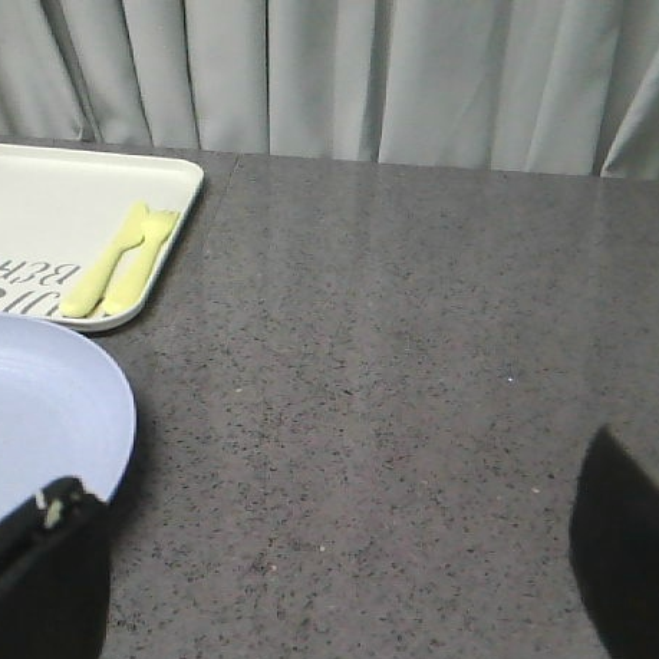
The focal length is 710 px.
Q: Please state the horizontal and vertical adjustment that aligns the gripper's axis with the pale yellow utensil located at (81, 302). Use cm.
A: 17.0 cm left; 8.4 cm down
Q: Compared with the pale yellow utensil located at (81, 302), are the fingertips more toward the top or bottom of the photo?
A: bottom
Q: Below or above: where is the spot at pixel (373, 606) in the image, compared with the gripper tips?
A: below
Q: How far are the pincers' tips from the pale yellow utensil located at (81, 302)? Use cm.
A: 41.2 cm
